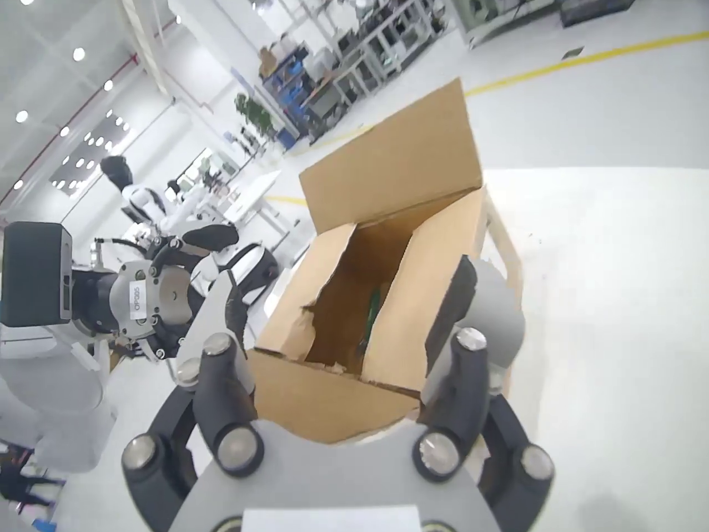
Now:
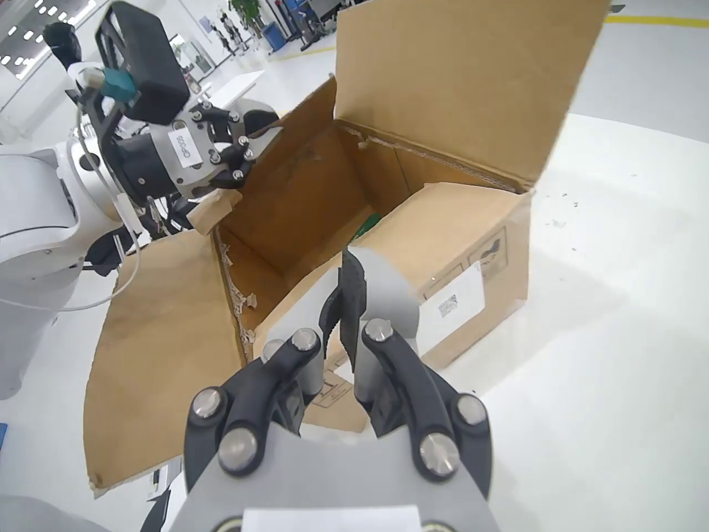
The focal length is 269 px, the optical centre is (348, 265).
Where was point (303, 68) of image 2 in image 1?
[313, 159]
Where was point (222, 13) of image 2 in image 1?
[241, 126]
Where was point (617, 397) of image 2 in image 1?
[598, 393]
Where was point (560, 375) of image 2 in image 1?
[548, 383]
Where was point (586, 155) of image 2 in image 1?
[541, 200]
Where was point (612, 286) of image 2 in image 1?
[577, 302]
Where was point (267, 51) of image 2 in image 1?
[281, 151]
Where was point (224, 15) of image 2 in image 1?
[242, 128]
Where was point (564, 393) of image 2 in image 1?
[554, 398]
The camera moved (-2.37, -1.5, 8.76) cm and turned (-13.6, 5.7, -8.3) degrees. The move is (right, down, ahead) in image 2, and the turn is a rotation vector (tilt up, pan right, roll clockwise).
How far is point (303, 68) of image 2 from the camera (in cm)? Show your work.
Same point in image 1: (313, 159)
Lens distortion: small
With the camera's turn undone = (313, 159) rotated by (13.6, -5.7, 8.3) degrees = (302, 66)
Parallax in y = 66 - 68 = -2 px, too small to triangulate
Estimated depth ≈ 380.2 cm
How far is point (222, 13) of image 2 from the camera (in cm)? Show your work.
Same point in image 1: (241, 126)
Lens distortion: too large to triangulate
Estimated depth ≈ 537.4 cm
